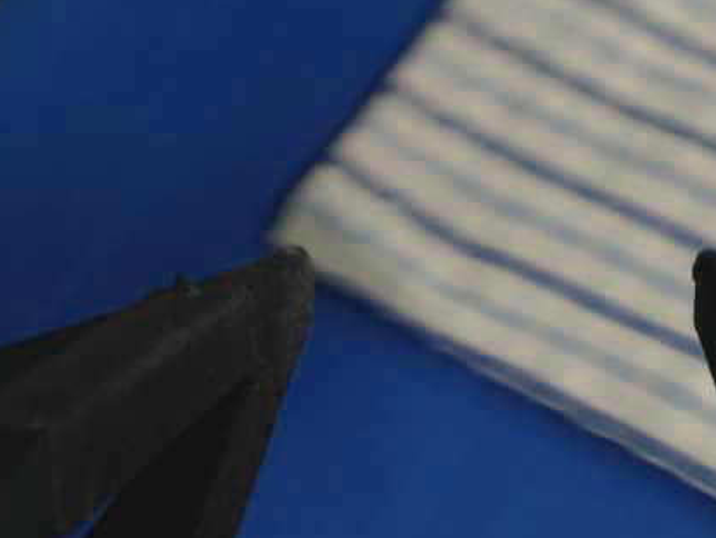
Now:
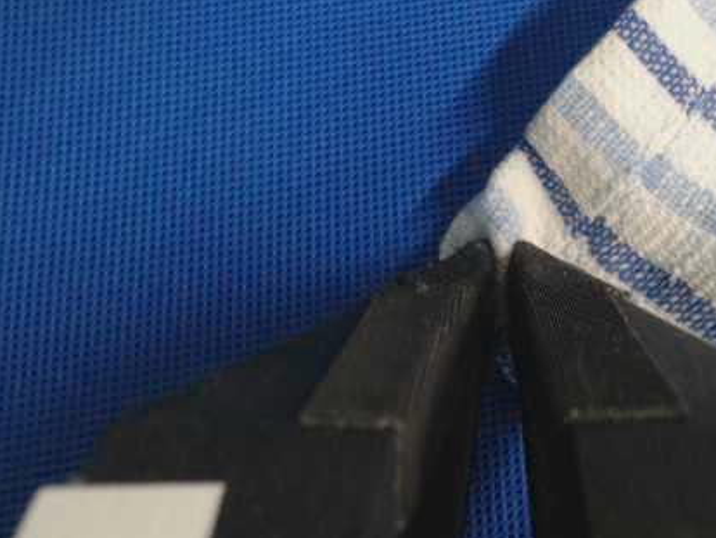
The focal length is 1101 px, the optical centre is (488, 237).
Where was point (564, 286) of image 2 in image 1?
on the gripper
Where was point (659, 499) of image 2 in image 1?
on the gripper
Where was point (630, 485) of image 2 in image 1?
on the gripper
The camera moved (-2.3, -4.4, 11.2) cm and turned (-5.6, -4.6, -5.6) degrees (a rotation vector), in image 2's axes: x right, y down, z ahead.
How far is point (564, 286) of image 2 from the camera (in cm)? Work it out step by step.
In image 1: it moves with the camera, so can't triangulate
Estimated depth ≈ 13.5 cm
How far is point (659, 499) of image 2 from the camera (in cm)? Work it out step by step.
In image 1: it moves with the camera, so can't triangulate
Estimated depth ≈ 7.8 cm
